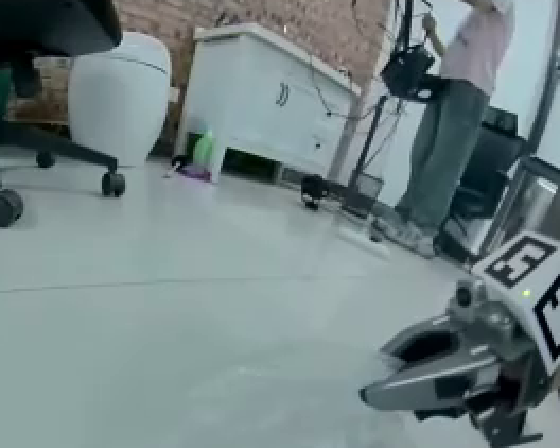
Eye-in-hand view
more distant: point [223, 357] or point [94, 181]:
Point [94, 181]
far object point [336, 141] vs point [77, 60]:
Point [336, 141]
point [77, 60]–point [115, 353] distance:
49.2 inches
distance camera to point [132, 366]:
9.9 inches
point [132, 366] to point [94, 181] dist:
31.2 inches
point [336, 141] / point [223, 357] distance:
87.6 inches
